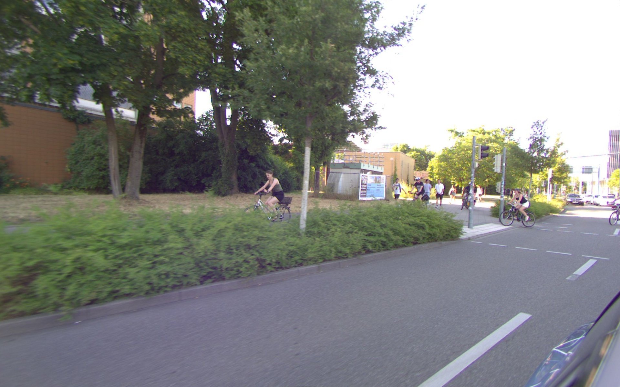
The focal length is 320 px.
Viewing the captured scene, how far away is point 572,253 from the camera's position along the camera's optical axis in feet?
25.4

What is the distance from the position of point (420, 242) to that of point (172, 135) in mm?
19558

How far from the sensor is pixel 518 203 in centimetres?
1422

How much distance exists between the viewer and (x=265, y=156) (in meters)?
24.8

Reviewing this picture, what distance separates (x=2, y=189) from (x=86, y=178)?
149 inches

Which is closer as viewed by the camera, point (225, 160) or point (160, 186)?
point (225, 160)

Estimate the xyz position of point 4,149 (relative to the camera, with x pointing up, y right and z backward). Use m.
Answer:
(2.07, -15.98, -16.96)

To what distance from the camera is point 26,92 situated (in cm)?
1008

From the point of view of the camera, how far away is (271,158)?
86.1 feet

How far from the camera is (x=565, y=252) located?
7.80m

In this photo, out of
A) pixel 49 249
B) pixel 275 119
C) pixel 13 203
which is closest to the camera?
pixel 49 249

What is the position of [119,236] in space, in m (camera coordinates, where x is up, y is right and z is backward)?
(-0.55, -2.30, -3.96)

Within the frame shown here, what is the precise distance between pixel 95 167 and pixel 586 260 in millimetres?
21893

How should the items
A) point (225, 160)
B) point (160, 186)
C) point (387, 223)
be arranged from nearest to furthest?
point (387, 223) < point (225, 160) < point (160, 186)

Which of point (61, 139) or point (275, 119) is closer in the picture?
point (275, 119)

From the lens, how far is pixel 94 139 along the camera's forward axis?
65.1 feet

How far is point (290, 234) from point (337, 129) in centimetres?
214

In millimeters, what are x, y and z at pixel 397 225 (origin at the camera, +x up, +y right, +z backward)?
(-781, 2116, -7366)

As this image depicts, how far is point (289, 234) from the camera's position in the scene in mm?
6434

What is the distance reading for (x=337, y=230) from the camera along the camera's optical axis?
6.52 meters

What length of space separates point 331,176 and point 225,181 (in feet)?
29.1

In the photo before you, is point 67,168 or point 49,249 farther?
point 67,168

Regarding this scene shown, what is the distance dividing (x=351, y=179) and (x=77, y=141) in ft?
57.7
